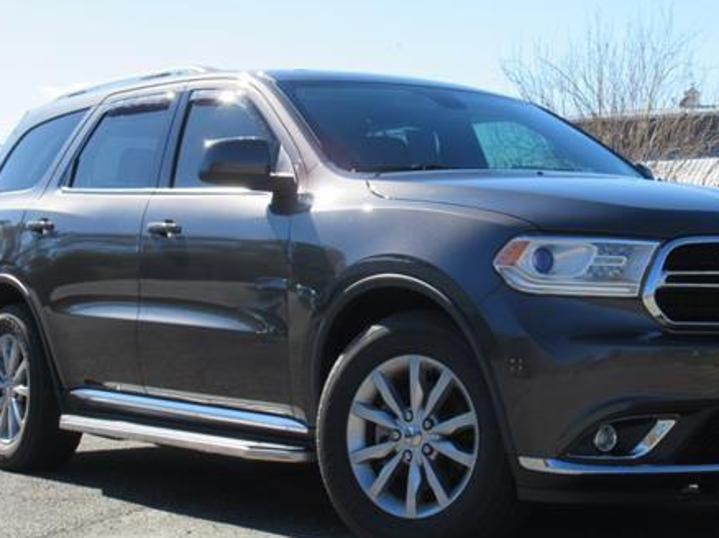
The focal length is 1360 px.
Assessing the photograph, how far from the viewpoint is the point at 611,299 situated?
4344 millimetres

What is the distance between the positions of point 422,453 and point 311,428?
2.21 ft

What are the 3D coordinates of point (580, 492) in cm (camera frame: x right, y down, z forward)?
(71, 72, 437)

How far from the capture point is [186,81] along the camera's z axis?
21.3ft

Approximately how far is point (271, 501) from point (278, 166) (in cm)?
156

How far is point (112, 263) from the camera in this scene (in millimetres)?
6344

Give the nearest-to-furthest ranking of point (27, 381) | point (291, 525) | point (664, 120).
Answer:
point (291, 525), point (27, 381), point (664, 120)

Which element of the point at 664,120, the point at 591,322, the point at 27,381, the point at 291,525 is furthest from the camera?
the point at 664,120

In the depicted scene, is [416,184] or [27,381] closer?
[416,184]

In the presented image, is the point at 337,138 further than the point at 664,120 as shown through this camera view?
No

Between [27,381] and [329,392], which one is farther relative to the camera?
[27,381]

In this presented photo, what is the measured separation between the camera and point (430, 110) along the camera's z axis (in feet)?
20.0

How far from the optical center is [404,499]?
4.79 meters

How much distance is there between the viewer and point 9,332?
7274 mm

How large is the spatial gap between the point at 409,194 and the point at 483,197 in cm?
36

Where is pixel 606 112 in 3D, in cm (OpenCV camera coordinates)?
(610, -387, 3336)

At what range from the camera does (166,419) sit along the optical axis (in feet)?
19.8

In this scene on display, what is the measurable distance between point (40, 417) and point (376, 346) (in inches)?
108

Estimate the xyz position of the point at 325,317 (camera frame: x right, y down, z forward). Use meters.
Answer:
(-0.12, 0.18, 5.10)

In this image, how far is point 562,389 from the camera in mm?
4331

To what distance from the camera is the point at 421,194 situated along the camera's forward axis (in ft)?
16.2

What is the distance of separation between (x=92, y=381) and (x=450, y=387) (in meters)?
2.51

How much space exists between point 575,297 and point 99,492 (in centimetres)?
309
